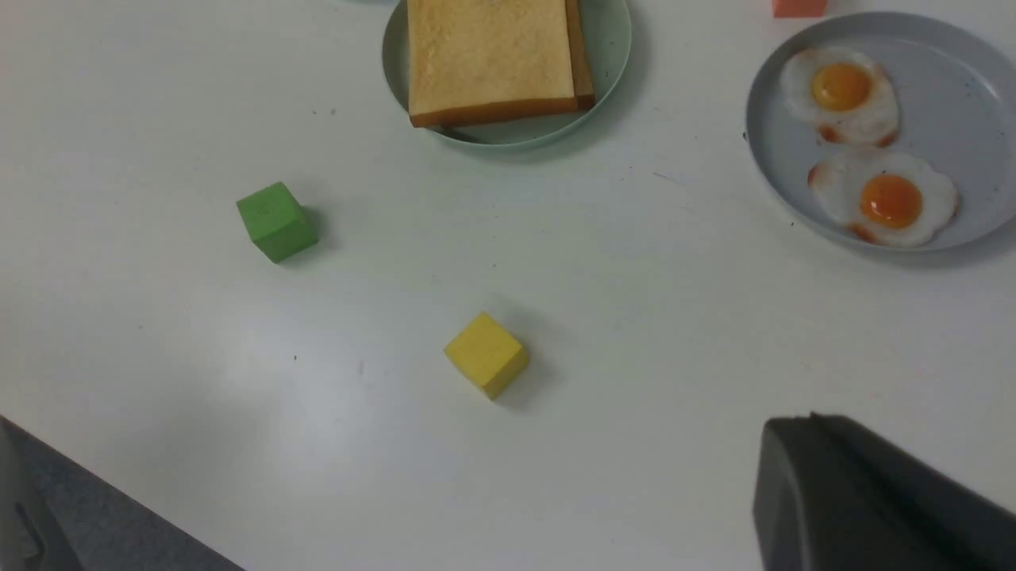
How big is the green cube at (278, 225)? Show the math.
Actual size ≈ 4.8 cm
Edges: (260, 190), (293, 254)
Size in pixels = sqrt((293 - 260)^2 + (254 - 190)^2) = 72 px
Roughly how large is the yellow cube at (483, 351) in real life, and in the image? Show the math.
Actual size ≈ 4.3 cm
Edges: (462, 331), (512, 379)
Size in pixels = sqrt((512 - 462)^2 + (379 - 331)^2) = 69 px
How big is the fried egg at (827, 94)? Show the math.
Actual size ≈ 7.5 cm
Edges: (783, 92), (896, 99)
Size in pixels = sqrt((896 - 783)^2 + (99 - 92)^2) = 113 px
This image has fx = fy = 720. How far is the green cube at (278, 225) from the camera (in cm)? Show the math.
Depth = focal length * actual size / size in pixels = 720 * 4.8 / 72 = 48.0 cm
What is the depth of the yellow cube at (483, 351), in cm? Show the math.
Depth = focal length * actual size / size in pixels = 720 * 4.3 / 69 = 44.9 cm
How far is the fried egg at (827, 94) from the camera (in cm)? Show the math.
Depth = focal length * actual size / size in pixels = 720 * 7.5 / 113 = 47.8 cm
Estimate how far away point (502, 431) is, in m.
0.448
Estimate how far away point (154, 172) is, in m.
0.550
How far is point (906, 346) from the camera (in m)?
0.441
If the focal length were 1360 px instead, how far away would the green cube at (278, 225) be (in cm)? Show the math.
Depth = focal length * actual size / size in pixels = 1360 * 4.8 / 72 = 90.7 cm
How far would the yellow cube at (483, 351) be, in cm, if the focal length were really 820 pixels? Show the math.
Depth = focal length * actual size / size in pixels = 820 * 4.3 / 69 = 51.1 cm
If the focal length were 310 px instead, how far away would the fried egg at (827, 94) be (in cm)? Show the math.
Depth = focal length * actual size / size in pixels = 310 * 7.5 / 113 = 20.6 cm
